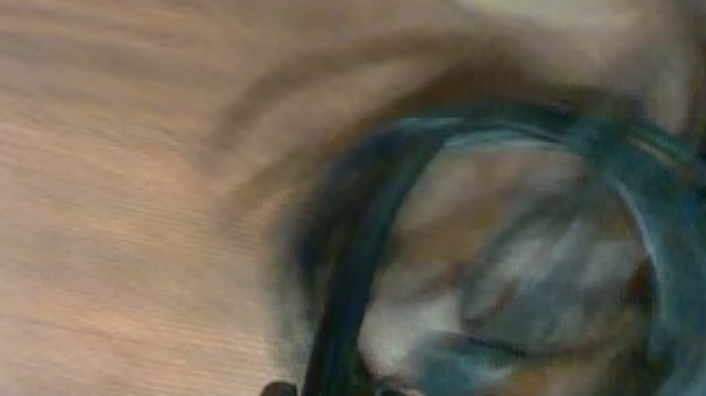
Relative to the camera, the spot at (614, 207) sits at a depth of 234 mm.
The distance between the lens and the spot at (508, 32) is 217 mm.
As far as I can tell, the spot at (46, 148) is 201 mm from the camera.
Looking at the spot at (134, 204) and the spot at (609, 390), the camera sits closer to the spot at (134, 204).
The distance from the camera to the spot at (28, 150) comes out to 200 mm.
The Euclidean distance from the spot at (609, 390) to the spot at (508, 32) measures 122 mm.
